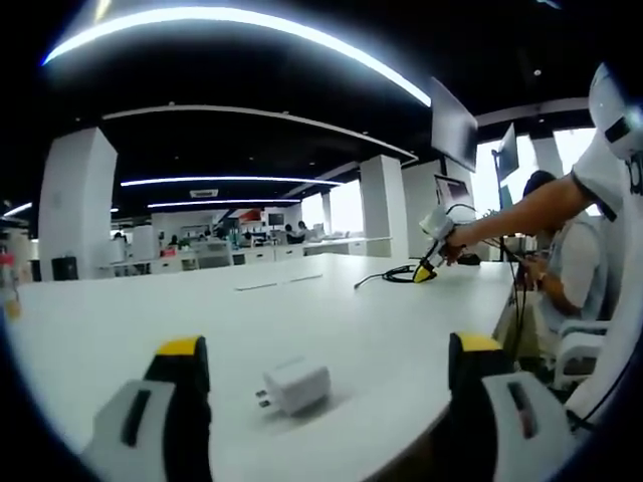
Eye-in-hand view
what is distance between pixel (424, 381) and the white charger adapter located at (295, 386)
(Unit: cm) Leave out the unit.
12.2
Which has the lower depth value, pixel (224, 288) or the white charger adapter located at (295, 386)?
white charger adapter located at (295, 386)
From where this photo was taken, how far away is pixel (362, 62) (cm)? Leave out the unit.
154.1
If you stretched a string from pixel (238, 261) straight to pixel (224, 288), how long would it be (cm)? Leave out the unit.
201.8
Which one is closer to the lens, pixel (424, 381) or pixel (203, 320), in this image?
pixel (424, 381)
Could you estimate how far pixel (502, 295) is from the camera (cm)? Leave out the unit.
30.5
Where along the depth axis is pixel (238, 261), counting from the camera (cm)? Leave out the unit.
244.8
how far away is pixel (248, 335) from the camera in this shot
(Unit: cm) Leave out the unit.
28.5
